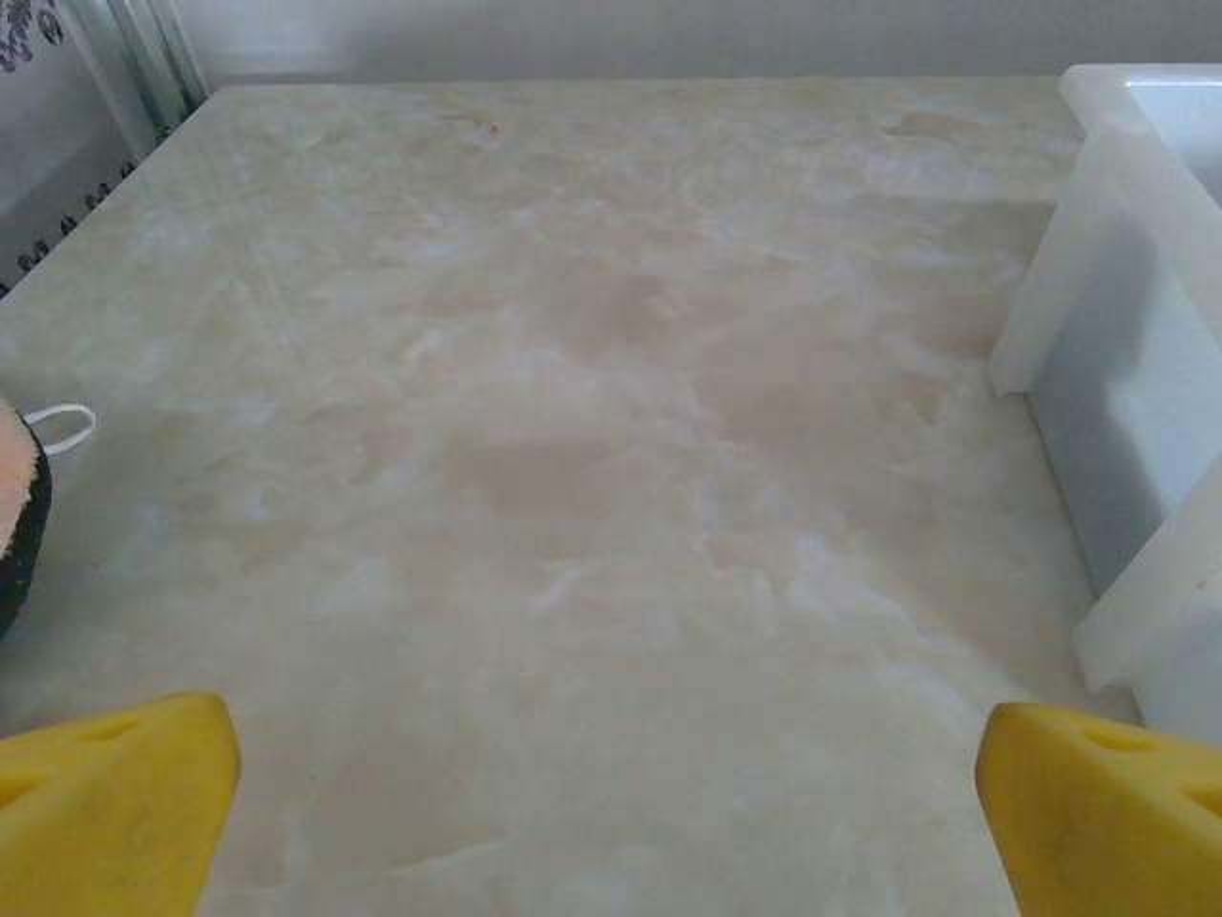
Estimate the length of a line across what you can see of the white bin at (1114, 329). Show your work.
True size ≈ 14.5 cm
Opposite edges: (1106, 67), (1106, 684)
Size in the image = 684 - 67 = 617 px
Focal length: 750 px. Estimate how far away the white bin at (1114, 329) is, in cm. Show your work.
Distance = focal length · true size / size in the image = 750 · 14.5 / 617 = 17.6 cm
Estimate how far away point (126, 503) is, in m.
0.210
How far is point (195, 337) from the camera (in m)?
0.261
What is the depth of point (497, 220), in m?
0.300
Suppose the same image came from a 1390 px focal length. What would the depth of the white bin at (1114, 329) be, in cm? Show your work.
Distance = focal length · true size / size in the image = 1390 · 14.5 / 617 = 32.7 cm
